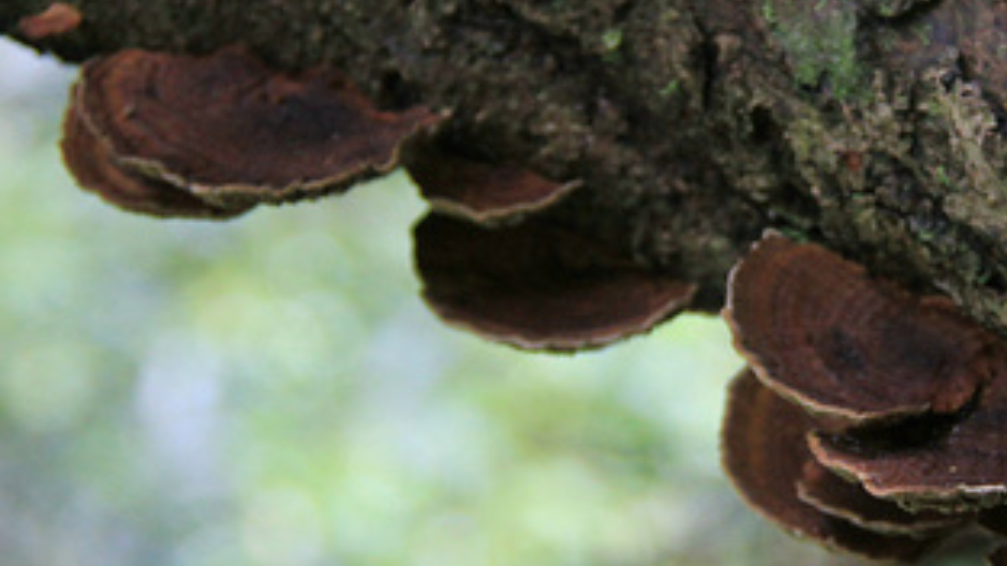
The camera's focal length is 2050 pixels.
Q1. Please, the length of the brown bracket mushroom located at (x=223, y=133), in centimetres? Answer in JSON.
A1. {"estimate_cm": 6.8}

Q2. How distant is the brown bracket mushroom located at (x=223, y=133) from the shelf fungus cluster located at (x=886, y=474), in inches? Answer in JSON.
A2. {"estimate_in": 5.5}

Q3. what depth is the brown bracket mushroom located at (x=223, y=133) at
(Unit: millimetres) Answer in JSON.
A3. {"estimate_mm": 376}

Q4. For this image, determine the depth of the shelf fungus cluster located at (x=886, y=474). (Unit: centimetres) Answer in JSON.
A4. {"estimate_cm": 33.1}

